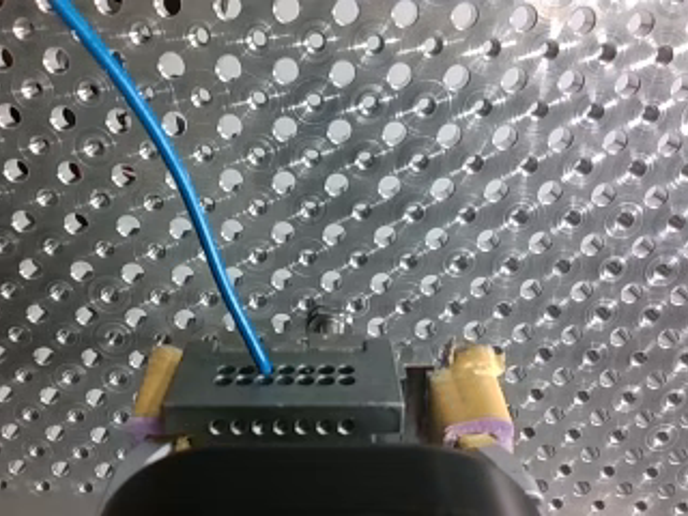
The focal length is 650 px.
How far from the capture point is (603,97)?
23.5cm

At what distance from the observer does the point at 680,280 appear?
0.263 meters

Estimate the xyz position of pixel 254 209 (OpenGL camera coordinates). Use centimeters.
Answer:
(-3.4, 1.8, -24.6)

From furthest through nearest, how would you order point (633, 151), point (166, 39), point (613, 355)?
point (613, 355) → point (633, 151) → point (166, 39)

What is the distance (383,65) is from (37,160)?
13.1cm

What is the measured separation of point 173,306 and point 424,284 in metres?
0.102

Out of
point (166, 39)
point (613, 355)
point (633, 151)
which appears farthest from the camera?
point (613, 355)

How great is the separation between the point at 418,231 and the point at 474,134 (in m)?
0.041

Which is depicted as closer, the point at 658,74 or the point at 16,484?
the point at 658,74

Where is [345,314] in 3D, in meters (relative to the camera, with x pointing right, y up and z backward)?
(0.000, -0.023, -0.264)

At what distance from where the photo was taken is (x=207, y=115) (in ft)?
0.762

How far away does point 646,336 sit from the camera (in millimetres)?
272

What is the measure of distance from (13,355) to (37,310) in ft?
0.083

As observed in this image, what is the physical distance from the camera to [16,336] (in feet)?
0.863

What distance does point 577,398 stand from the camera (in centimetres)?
28.3

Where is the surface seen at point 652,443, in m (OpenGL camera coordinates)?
(0.137, -0.083, -0.293)

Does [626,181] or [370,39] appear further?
[626,181]

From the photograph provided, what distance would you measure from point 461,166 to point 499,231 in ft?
0.100

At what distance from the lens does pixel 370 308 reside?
0.864 feet

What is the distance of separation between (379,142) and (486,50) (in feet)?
0.156

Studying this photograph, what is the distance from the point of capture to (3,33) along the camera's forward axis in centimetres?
22.0

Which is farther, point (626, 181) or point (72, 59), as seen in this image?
point (626, 181)

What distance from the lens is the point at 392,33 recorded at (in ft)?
0.736
